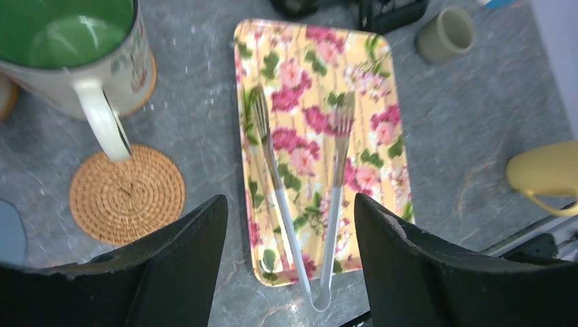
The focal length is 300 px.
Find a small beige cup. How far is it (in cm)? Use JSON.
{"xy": [454, 20], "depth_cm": 41.8}
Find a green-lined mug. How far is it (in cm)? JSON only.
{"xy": [83, 50], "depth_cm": 27.2}
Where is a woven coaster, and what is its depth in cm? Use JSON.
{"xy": [127, 193], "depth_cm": 27.9}
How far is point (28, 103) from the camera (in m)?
0.265
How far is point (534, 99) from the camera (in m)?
0.526
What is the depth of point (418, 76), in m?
0.435
